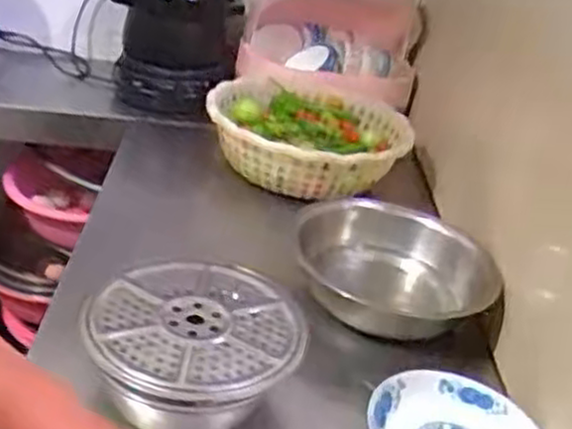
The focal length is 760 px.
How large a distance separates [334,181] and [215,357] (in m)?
0.494

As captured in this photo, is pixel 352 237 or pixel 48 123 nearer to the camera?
pixel 352 237

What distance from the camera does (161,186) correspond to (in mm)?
1411

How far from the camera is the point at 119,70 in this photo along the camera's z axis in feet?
4.988

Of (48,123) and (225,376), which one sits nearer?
(225,376)

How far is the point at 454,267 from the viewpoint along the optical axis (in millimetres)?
1031

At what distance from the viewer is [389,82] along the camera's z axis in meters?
1.485

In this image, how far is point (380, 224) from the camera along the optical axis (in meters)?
1.064

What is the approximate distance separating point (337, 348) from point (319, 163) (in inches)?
11.40

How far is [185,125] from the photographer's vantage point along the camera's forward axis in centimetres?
139.4

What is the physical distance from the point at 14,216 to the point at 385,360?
2.864 ft

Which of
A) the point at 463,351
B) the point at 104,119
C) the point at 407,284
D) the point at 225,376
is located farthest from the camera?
the point at 104,119

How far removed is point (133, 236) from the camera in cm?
144.0

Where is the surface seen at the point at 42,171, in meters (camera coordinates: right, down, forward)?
(-0.470, -0.082, 1.429)

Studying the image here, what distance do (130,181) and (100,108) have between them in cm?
14.8

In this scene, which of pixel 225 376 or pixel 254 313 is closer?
pixel 225 376

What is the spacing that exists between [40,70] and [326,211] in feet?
2.539

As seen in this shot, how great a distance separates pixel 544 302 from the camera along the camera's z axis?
1.101 m

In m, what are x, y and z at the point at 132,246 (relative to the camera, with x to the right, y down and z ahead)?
(-0.297, 0.061, 1.452)

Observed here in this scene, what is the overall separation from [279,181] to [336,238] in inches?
5.96

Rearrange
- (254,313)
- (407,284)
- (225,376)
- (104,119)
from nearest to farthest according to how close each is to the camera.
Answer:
1. (225,376)
2. (254,313)
3. (407,284)
4. (104,119)

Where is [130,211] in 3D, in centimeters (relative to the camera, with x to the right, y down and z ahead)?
(-29.6, -0.6, 142.5)

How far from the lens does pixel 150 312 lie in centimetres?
75.8
